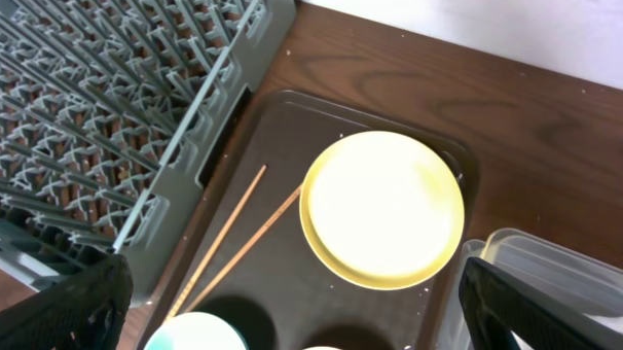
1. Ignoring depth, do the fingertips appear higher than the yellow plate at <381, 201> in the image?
no
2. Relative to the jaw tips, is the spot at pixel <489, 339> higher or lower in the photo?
lower
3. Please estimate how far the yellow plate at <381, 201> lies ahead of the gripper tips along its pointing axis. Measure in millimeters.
278
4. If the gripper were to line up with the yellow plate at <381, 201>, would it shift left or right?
right
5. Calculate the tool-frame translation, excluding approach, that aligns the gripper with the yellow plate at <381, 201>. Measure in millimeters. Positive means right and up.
[108, -139]
